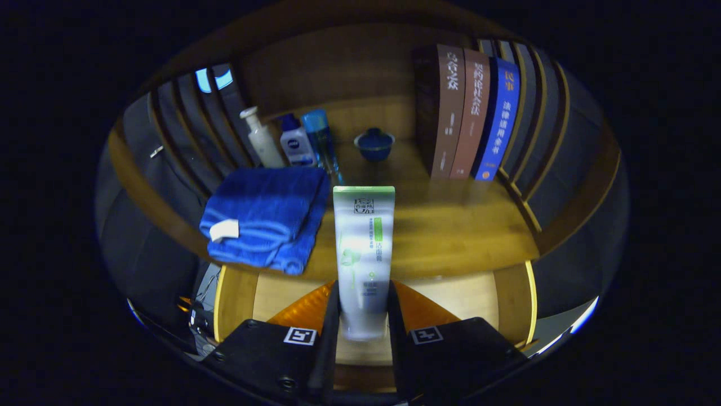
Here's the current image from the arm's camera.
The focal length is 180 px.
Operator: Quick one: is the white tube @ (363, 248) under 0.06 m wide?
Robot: Yes
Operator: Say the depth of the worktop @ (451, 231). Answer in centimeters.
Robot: About 20.9 cm.
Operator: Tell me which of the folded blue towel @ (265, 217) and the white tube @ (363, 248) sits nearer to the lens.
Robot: Looks like the white tube.
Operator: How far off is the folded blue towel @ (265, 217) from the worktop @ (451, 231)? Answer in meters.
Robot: Looks like 0.219 m.
